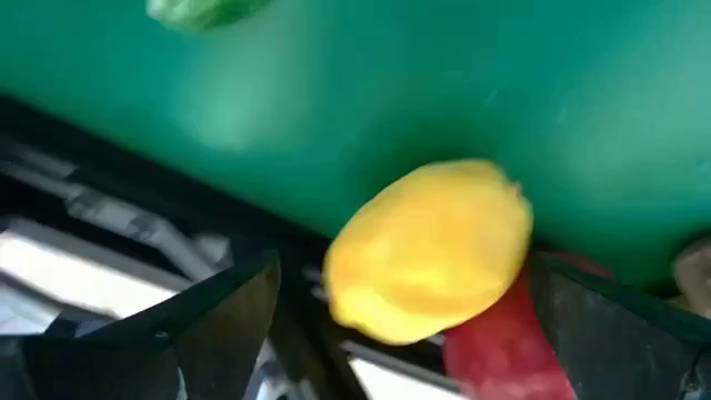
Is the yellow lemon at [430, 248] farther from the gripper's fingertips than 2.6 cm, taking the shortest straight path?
No.
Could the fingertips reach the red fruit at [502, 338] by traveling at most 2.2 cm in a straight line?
No.
